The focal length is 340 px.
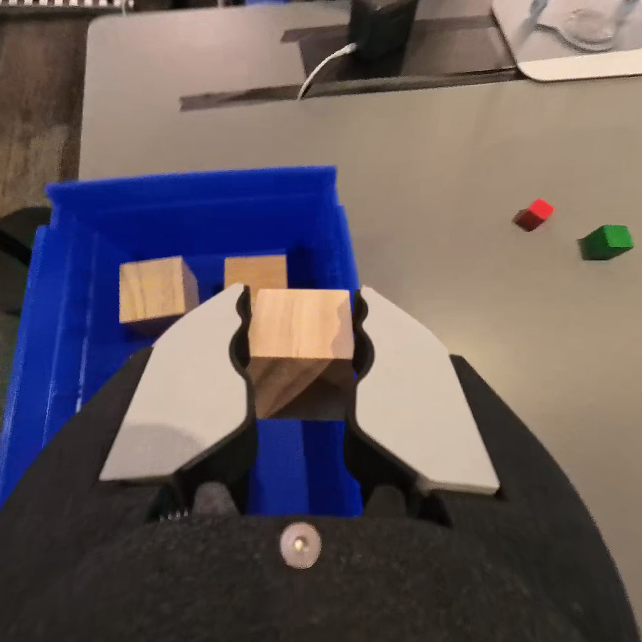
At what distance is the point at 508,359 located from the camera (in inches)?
12.81

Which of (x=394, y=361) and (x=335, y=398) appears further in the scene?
(x=335, y=398)

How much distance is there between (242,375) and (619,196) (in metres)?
0.49

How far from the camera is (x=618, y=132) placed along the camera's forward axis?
42.0cm

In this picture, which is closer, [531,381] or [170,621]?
[170,621]

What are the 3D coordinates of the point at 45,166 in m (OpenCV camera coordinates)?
(-1.035, -0.578, 1.192)

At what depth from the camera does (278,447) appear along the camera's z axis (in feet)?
0.93

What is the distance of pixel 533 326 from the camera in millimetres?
337

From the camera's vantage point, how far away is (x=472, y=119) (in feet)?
1.35

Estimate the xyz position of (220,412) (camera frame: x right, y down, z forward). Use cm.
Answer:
(-2.3, 2.0, 7.3)

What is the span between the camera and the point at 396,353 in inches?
3.68

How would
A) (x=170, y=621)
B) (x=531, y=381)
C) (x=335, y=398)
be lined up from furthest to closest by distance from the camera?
(x=531, y=381) > (x=335, y=398) > (x=170, y=621)

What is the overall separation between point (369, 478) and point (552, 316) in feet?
1.13

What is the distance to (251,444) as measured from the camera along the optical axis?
0.242 feet

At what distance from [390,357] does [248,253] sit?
0.888 ft

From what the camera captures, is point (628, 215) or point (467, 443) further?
point (628, 215)

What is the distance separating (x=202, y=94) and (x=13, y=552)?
476 millimetres

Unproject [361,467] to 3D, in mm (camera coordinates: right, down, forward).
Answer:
(8, 32, 75)

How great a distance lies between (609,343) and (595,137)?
0.848ft

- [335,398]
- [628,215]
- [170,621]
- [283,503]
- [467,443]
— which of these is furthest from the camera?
[628,215]

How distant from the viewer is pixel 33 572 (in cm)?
4.8

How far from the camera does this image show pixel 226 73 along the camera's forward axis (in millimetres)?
408
